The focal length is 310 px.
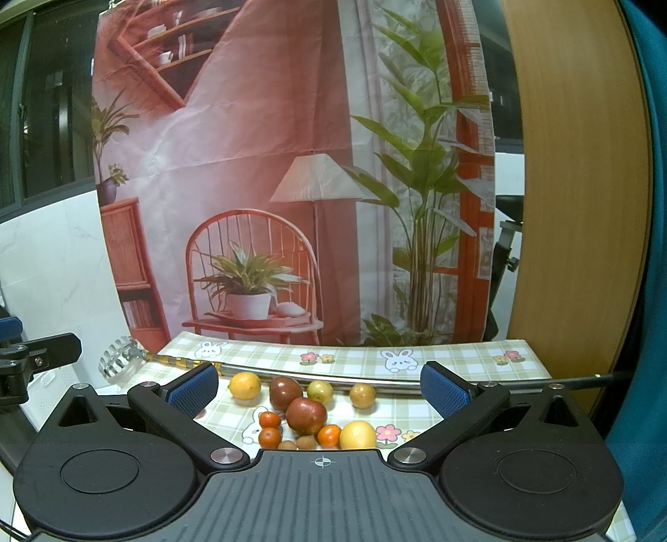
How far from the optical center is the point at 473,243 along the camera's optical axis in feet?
2.553

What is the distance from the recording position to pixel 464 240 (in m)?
0.780

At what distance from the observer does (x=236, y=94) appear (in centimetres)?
70.0

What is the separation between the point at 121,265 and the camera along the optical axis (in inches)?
36.27

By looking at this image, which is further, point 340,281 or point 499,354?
point 340,281

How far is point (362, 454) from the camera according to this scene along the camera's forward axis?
0.198ft

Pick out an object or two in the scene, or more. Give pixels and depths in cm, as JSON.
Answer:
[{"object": "lemon", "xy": [245, 385], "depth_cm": 54.7}, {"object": "bigger yellow fruit", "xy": [357, 435], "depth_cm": 41.2}, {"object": "greenish round fruit", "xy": [320, 391], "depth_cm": 53.1}, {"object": "desk", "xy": [459, 361], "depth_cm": 62.3}]

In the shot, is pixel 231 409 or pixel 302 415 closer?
pixel 302 415

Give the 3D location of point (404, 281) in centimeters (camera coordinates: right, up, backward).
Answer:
(23.3, 2.9, -84.6)

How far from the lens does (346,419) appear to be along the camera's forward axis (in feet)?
1.665

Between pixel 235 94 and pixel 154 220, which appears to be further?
pixel 154 220

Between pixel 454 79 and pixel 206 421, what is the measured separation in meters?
0.973

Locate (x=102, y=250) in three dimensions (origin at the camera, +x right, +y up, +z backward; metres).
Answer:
(-1.033, 0.196, -1.213)

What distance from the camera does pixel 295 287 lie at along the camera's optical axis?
0.895 meters

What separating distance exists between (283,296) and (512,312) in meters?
0.635

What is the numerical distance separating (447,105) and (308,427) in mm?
797

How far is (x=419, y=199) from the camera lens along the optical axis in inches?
29.86

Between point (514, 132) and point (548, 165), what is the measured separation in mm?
931
